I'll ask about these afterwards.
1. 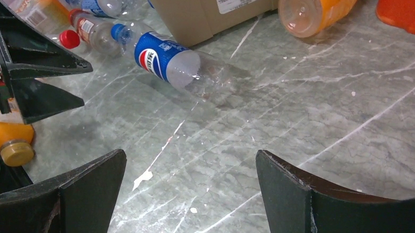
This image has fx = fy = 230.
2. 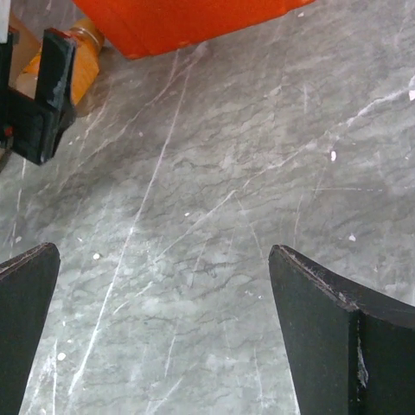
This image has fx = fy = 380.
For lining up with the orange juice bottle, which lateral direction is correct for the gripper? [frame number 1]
right

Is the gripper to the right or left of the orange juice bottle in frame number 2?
right

